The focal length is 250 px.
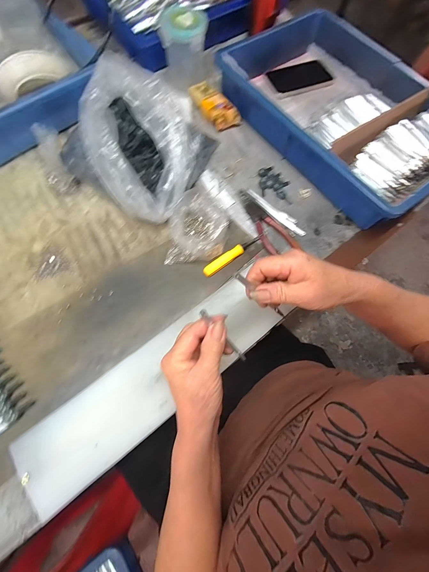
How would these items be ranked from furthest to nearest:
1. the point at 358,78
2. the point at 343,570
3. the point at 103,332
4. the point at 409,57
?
1. the point at 409,57
2. the point at 358,78
3. the point at 103,332
4. the point at 343,570

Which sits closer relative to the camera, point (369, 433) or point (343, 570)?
point (343, 570)

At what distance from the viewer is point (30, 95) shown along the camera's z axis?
1.290 feet

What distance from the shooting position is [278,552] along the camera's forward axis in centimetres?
19.0

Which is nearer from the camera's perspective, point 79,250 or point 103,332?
point 103,332

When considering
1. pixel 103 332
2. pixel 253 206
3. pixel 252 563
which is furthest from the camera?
pixel 253 206

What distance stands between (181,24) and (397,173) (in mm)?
446

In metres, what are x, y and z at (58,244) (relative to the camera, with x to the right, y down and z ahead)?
(-0.242, -0.064, 0.391)

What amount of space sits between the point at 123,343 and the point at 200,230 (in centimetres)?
20.9

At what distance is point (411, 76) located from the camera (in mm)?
461

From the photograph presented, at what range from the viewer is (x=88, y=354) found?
1.114 feet

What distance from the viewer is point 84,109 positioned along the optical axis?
0.365 metres

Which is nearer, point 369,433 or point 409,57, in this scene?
point 369,433

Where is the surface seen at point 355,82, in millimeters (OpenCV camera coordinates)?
(291, -418, 518)

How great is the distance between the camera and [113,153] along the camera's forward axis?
14.46 inches

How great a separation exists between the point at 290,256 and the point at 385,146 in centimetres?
35.8

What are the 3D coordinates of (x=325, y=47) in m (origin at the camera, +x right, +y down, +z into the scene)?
(0.237, -0.509, 0.537)

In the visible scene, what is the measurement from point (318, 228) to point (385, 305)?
7.93 inches

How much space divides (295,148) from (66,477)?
22.07 inches

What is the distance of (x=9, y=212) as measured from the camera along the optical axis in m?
0.405

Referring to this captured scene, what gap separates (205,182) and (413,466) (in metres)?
0.444

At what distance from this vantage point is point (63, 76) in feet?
1.310

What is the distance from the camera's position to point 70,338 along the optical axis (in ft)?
1.131
